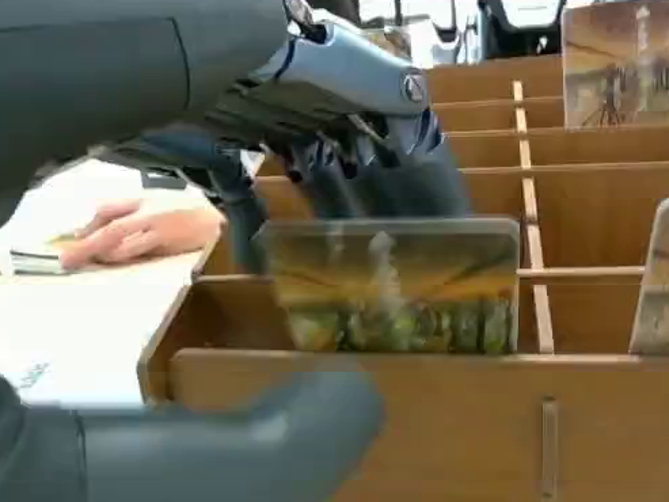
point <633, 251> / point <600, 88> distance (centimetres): 6
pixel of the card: <391, 284>
